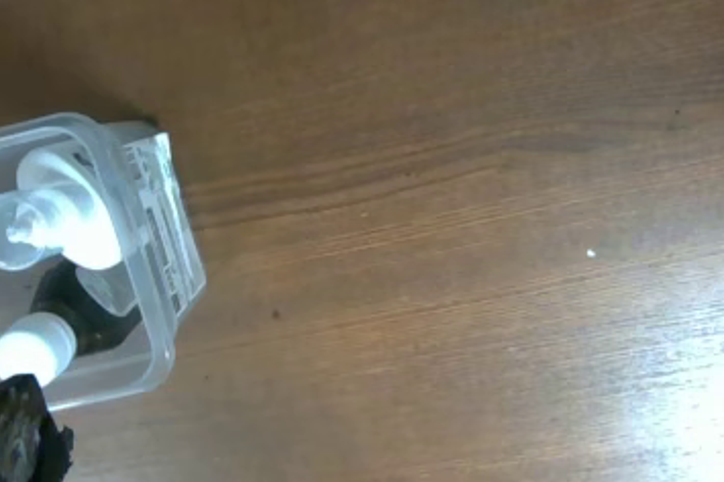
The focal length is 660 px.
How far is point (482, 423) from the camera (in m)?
0.401
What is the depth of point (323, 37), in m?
0.372
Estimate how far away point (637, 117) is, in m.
0.365
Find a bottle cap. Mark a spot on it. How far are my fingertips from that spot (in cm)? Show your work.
Where the fingertips would meet: at (363, 412), depth ≈ 9.5 cm
Bottle cap: at (33, 348), depth ≈ 28.8 cm
Ahead = object depth − fingertip depth = 28.8 − 9.5 = 19.3 cm
Right of the fingertips ≈ -14.5 cm
Down from the fingertips ≈ 4.3 cm
Distance = √(ahead² + right² + down²) = √(19.3² + (-14.5)² + 4.3²) = 24.5 cm
